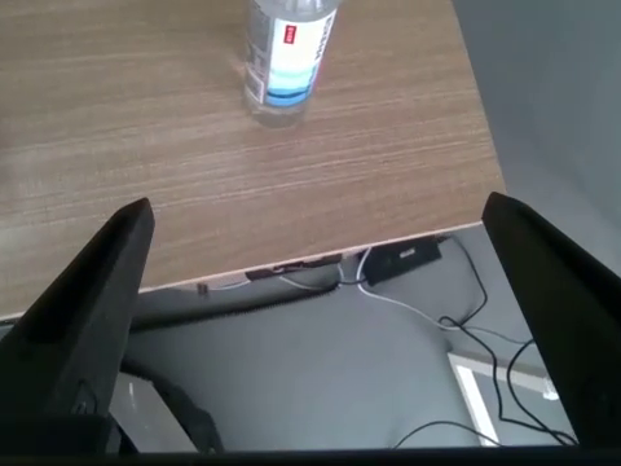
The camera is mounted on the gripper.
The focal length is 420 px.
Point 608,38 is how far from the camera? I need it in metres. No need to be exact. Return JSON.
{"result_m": 1.38}
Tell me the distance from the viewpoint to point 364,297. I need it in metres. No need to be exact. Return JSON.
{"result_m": 1.09}
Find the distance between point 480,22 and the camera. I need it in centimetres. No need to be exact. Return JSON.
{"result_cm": 131}
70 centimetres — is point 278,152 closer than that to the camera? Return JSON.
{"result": true}
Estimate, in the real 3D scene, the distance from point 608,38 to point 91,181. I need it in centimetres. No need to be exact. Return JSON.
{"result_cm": 165}
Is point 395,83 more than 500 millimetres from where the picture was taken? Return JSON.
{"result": false}
